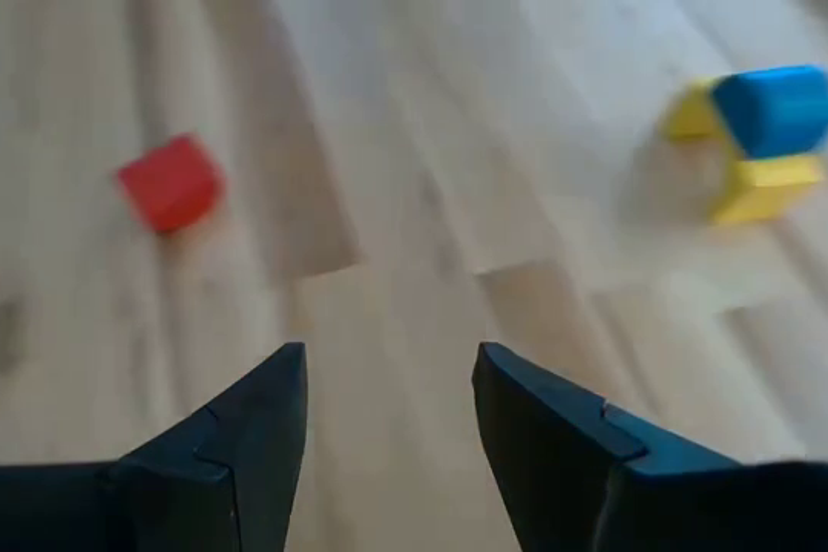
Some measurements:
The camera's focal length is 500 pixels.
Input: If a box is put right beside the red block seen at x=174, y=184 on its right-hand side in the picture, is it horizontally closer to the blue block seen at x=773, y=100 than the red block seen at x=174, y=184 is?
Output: yes
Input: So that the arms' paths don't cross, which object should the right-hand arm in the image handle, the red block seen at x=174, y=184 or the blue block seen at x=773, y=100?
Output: the blue block
